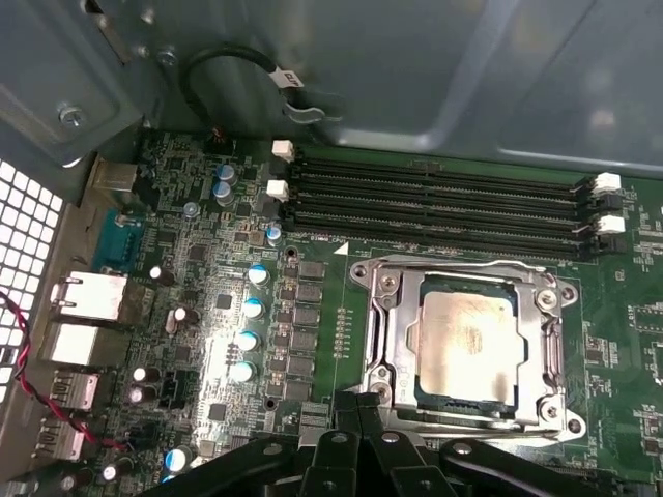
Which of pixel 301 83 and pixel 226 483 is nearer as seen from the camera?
pixel 226 483

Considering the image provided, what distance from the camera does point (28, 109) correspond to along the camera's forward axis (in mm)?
121

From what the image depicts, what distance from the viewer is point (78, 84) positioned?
12.6 centimetres

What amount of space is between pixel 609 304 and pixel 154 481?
0.684 ft

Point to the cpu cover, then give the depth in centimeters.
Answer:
(548, 347), 17.3 centimeters

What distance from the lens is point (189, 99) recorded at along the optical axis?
167 mm

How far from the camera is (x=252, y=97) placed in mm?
177

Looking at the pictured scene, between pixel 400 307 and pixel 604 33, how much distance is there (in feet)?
0.39

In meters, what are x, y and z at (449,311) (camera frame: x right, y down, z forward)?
(0.051, 0.025, 0.174)

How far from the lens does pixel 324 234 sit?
19.1 cm

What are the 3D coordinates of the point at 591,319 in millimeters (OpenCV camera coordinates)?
(117, 30, 181)

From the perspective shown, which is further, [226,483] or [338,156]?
[338,156]

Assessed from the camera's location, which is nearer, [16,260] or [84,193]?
[16,260]

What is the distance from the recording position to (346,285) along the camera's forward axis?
0.604 ft

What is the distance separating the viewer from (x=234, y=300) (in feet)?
0.60

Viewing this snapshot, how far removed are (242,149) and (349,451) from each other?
14.9 centimetres

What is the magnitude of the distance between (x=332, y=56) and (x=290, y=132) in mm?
51

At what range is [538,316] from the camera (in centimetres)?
17.5
